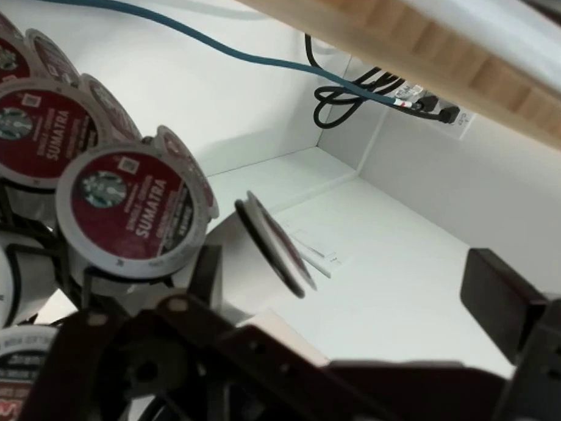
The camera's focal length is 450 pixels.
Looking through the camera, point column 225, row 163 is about 27.4 inches away.
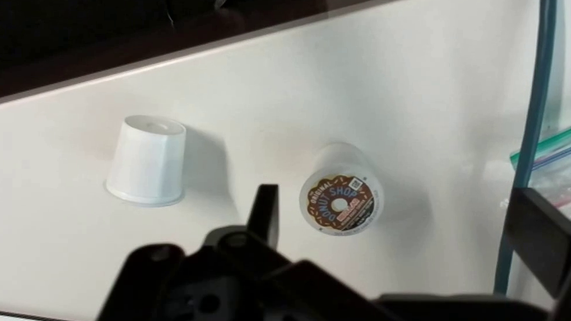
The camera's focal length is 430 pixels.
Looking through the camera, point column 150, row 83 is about 10.7 inches away.
